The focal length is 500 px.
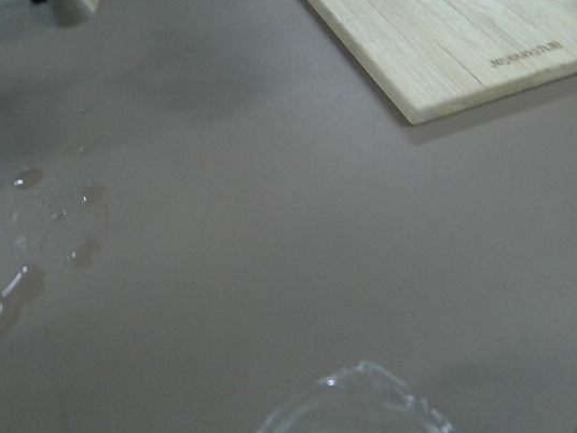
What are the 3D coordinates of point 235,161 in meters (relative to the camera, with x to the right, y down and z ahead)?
(-0.040, -0.042, 0.379)

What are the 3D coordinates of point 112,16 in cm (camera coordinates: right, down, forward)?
(-18.4, -20.9, 52.2)

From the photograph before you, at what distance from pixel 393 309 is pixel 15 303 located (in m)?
0.230

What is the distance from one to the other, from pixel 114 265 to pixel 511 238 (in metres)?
0.257

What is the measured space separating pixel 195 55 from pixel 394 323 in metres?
0.316

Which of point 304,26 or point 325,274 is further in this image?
point 304,26

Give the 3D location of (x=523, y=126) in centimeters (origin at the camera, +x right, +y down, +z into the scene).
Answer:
(18.3, -7.0, 38.1)

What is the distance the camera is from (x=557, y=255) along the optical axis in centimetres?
30.9

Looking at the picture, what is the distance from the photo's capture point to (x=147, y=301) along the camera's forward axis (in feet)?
1.011

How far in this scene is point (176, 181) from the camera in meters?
0.369

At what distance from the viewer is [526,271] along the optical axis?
30.3cm

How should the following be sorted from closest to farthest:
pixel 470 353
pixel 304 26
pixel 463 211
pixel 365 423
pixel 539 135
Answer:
pixel 365 423, pixel 470 353, pixel 463 211, pixel 539 135, pixel 304 26

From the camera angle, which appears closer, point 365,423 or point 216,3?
point 365,423

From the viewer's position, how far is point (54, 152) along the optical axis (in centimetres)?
39.7

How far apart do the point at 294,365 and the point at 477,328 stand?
10.5cm

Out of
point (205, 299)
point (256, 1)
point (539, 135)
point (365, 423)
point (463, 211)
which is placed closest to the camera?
point (365, 423)

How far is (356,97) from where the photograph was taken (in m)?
0.416

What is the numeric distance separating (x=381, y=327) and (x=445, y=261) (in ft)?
0.205

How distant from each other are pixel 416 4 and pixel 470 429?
1.247 feet

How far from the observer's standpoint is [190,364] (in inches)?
11.08

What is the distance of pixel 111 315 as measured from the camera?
0.303 m

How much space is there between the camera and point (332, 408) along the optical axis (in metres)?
0.256

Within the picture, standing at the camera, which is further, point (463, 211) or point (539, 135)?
point (539, 135)
